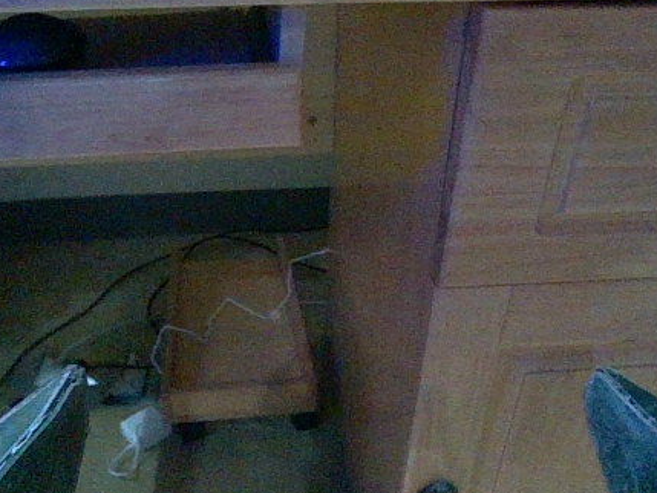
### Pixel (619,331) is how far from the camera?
It's 505 millimeters away.

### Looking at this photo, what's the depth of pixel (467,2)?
Maybe 367 millimeters.

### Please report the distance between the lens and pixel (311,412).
Depth: 1030 millimeters.

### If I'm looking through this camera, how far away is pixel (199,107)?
341 millimeters from the camera.

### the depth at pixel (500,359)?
Looks like 505 millimeters.

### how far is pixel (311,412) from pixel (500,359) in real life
It comes to 582 millimeters.

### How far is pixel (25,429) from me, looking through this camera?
The depth is 78 millimeters.

